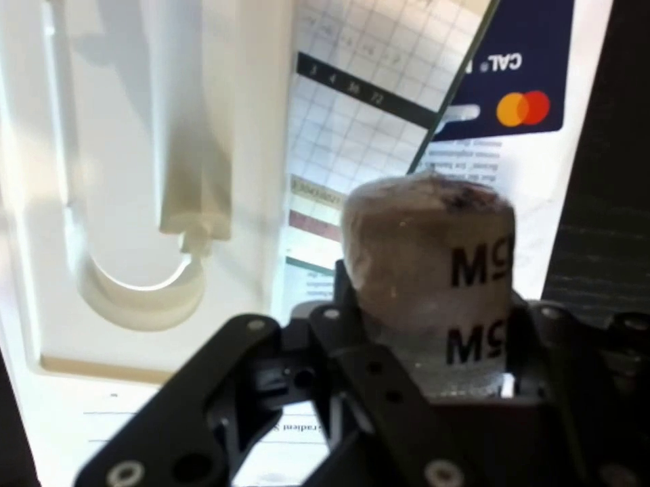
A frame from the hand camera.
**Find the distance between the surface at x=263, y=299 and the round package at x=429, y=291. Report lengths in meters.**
0.080

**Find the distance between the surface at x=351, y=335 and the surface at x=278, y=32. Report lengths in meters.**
0.099

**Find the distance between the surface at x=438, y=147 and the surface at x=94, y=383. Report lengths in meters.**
0.175

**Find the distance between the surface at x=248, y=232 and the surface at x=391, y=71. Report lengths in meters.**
0.074

